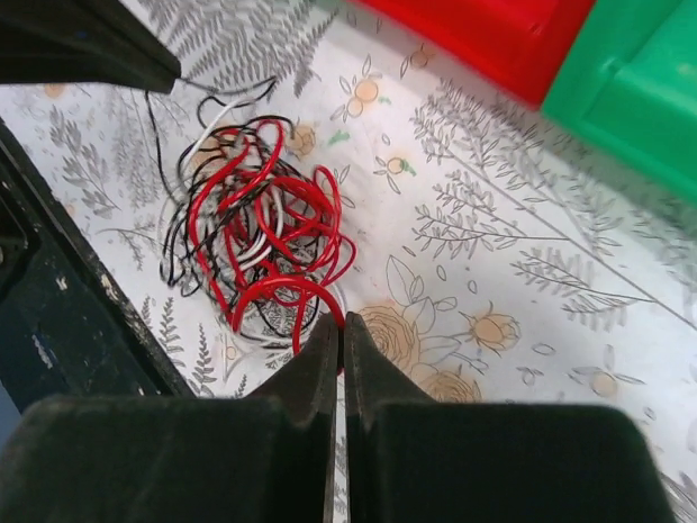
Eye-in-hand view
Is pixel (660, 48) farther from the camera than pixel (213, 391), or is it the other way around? Pixel (213, 391).
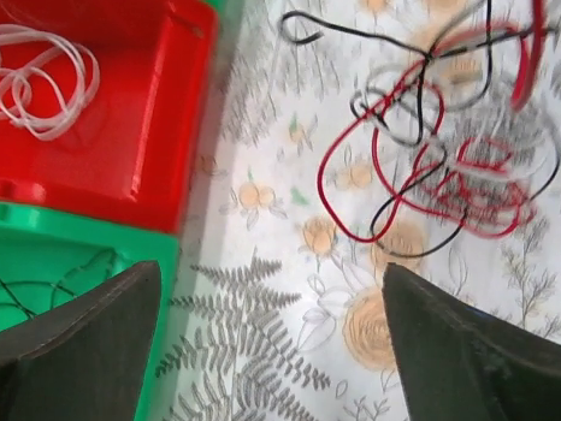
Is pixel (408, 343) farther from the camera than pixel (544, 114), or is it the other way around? Pixel (544, 114).
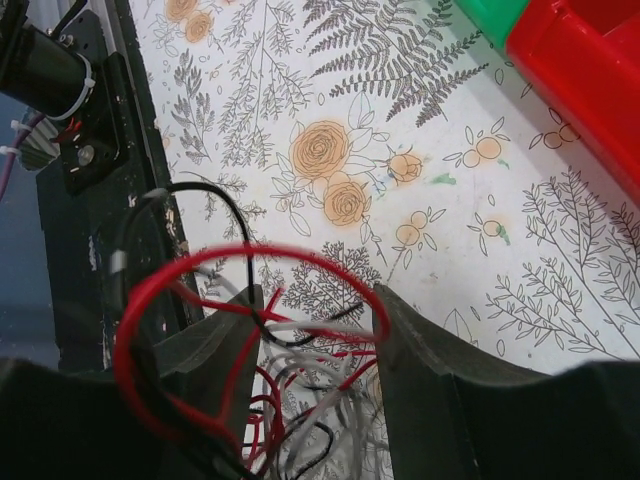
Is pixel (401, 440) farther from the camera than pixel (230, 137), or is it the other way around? Pixel (230, 137).
